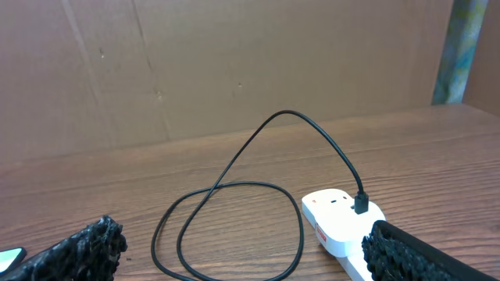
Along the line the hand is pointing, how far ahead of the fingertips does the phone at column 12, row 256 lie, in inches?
6.7 inches
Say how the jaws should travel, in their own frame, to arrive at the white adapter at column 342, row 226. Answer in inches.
3.8 inches right, 4.7 inches down and 5.1 inches forward
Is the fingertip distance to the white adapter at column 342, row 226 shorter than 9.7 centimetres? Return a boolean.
false
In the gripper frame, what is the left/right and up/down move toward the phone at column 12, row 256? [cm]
31.8 centimetres left and 21.4 centimetres down
